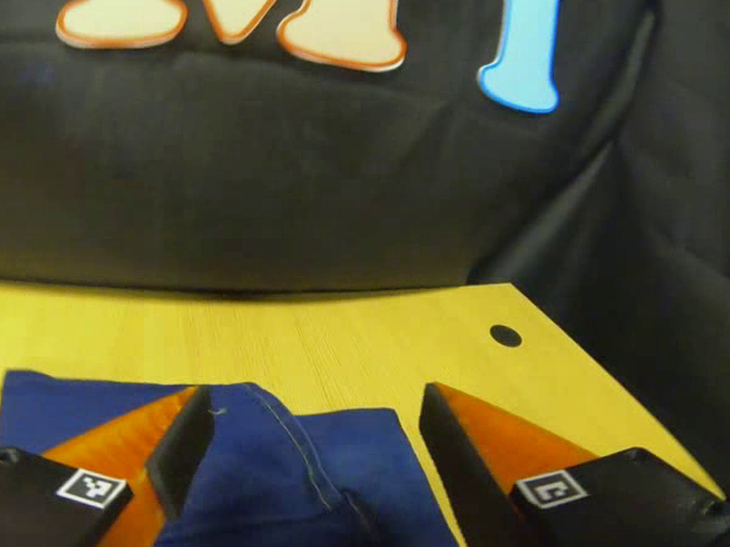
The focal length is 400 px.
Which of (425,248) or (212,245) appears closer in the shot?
(212,245)

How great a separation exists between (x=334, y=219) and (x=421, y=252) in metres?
0.153

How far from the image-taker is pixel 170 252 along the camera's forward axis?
38.8 centimetres

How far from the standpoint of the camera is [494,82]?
1.317 feet

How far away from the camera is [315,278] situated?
0.496 m

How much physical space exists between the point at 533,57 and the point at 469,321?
0.415 meters

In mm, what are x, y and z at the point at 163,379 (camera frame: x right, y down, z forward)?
(-188, 120, 330)

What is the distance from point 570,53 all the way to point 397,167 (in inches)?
12.88

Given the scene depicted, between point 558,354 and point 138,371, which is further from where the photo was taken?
point 558,354

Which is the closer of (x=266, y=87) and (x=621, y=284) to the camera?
(x=266, y=87)

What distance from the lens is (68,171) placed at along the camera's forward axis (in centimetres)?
27.8

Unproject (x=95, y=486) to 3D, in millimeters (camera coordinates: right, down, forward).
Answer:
(-60, 60, 64)

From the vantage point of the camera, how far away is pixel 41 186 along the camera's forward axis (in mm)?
274

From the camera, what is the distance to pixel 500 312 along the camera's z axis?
583mm

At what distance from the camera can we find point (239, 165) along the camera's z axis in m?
0.350

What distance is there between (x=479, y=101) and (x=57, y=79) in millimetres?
446

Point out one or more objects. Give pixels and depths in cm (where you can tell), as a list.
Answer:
- yellow wood-grain table [321, 346]: 43.7 cm
- dark blue denim jeans [286, 511]

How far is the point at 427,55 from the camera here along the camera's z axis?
1.155 feet
